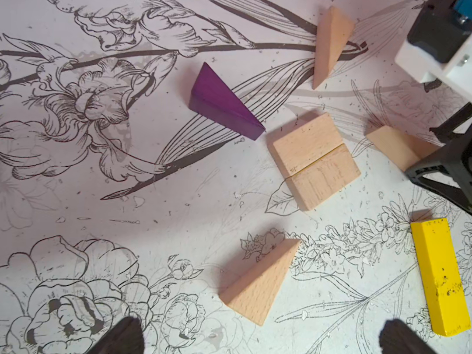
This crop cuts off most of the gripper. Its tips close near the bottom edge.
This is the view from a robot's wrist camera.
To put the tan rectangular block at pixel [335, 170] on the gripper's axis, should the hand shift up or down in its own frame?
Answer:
Down
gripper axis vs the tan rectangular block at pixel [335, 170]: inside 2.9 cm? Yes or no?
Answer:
No
